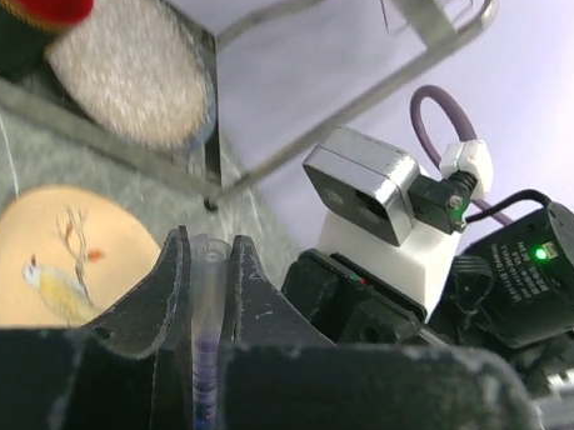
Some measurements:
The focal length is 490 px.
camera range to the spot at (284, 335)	3 inches
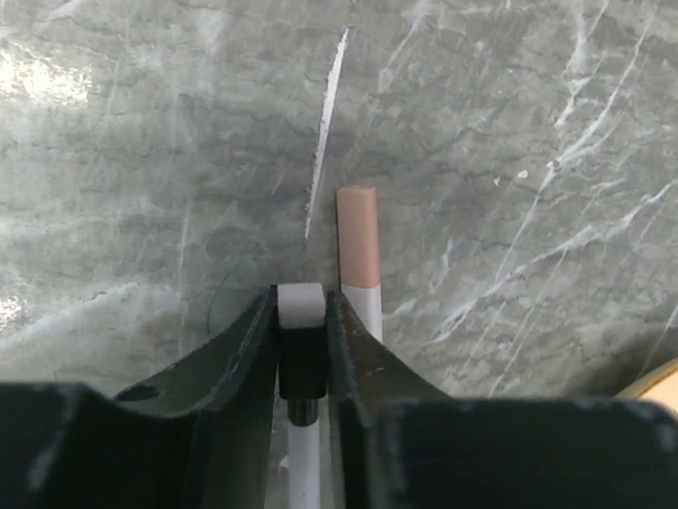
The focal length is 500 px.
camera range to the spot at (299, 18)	5 inches
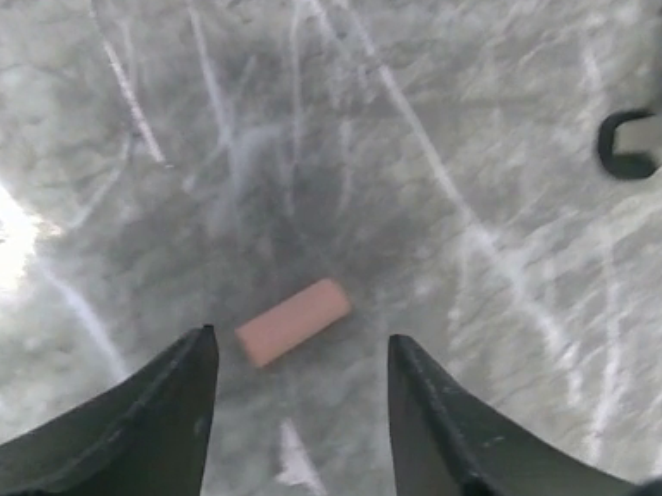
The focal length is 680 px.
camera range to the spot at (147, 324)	7 inches
